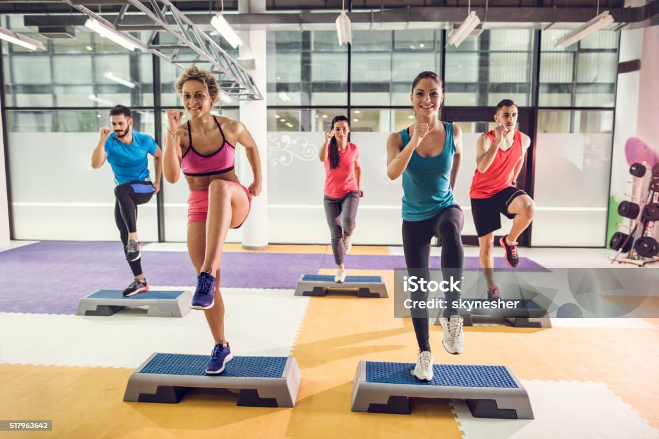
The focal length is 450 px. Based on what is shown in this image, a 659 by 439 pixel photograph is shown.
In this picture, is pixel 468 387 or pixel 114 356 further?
pixel 114 356

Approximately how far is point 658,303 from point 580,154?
138 inches

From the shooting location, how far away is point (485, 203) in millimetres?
3869

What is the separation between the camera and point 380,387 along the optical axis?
2.43m

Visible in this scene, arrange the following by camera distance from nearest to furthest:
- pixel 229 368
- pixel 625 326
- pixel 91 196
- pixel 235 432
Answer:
pixel 235 432 < pixel 229 368 < pixel 625 326 < pixel 91 196

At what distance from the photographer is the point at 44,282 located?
5.16 metres

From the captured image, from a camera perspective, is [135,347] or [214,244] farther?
[135,347]

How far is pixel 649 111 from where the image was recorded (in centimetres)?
651

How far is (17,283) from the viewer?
16.8ft

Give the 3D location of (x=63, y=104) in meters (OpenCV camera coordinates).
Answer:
(-4.57, -1.97, 7.73)

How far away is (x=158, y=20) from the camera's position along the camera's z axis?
14.1 ft

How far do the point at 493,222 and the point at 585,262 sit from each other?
140 inches

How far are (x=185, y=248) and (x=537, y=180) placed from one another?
19.4 ft

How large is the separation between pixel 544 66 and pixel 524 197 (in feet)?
15.6

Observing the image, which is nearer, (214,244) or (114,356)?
(214,244)

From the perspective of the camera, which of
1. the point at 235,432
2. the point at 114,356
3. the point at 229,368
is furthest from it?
the point at 114,356

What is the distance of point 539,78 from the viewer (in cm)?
728

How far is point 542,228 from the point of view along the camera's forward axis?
761 cm

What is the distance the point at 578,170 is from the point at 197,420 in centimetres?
722

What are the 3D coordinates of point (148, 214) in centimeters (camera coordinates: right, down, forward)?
(-318, -8, 792)

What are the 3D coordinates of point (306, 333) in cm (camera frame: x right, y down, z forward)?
(-19, 92, 365)

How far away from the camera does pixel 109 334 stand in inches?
141

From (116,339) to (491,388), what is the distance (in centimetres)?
273
